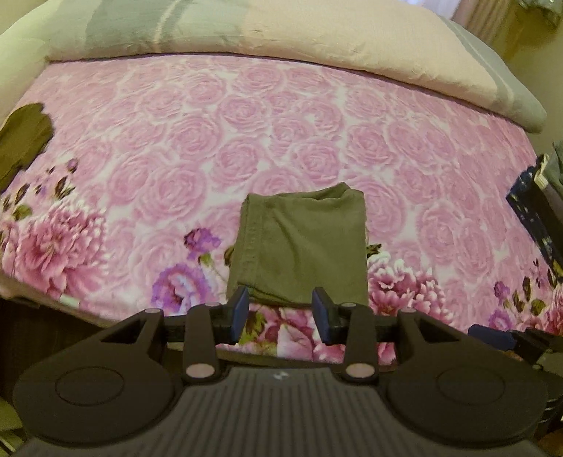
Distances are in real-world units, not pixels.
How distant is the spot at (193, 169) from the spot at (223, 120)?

It comes to 14.8 cm.

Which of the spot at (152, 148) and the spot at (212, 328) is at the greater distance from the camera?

Probably the spot at (152, 148).

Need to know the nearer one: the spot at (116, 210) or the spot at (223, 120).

Should be the spot at (116, 210).

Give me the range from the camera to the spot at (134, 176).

It's about 48.3 cm away.

